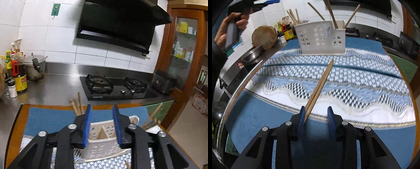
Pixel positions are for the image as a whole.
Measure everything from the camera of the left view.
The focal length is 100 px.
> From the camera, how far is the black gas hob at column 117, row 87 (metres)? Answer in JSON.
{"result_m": 0.969}
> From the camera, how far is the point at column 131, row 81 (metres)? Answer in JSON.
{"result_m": 1.071}
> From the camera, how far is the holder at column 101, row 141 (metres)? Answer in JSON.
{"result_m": 0.218}
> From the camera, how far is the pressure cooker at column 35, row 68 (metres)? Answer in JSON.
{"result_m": 0.586}
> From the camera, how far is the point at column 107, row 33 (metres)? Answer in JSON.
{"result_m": 0.911}
